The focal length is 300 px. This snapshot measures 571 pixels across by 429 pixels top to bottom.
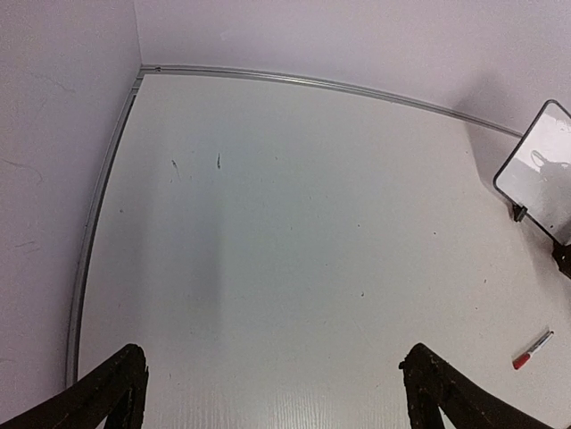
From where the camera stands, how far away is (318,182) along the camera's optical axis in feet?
1.42

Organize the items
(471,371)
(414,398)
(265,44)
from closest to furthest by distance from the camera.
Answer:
(414,398) → (471,371) → (265,44)

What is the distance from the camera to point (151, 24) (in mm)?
438

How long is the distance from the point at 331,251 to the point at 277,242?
72 millimetres

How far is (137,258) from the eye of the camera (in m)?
0.34

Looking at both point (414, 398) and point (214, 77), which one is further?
point (214, 77)

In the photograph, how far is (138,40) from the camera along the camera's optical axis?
18.22 inches

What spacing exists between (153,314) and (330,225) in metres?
0.25

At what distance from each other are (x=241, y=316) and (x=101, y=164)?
29.5 cm

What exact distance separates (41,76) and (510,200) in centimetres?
73.7

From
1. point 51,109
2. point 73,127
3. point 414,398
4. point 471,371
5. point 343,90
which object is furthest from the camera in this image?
point 343,90

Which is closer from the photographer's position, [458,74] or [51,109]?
[51,109]

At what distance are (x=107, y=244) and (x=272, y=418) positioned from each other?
28.4cm

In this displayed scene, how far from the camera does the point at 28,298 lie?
21.5 centimetres

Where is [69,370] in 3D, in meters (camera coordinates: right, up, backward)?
(-0.245, -0.189, -0.264)

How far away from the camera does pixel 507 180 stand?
1.507 feet

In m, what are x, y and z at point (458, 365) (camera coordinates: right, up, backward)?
(0.253, -0.220, -0.336)

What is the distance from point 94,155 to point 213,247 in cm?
21.4

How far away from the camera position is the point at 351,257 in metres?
0.39

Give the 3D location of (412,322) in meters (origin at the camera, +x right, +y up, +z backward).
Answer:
(0.179, -0.150, -0.358)

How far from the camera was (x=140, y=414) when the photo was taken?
0.262 feet

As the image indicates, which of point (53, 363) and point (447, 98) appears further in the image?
point (447, 98)

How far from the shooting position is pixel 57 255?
0.916 feet
